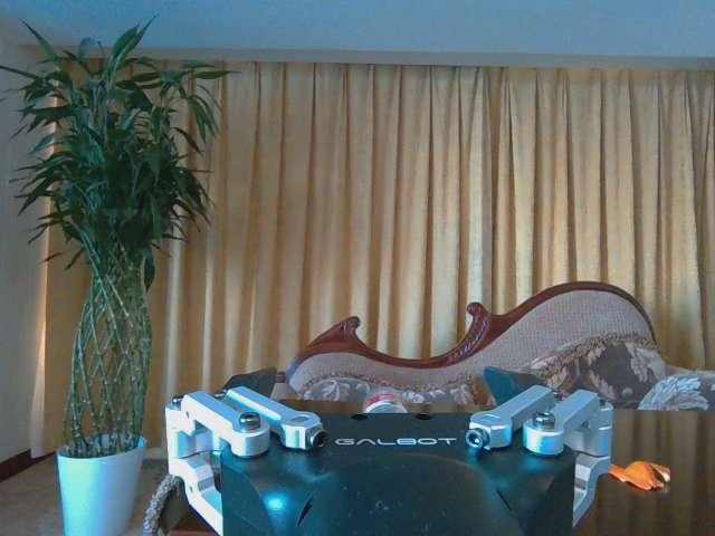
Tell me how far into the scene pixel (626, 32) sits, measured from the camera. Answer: 210 centimeters
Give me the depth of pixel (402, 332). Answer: 253 centimeters
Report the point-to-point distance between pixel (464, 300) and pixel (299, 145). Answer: 131 centimeters
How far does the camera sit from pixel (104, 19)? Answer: 210 centimeters
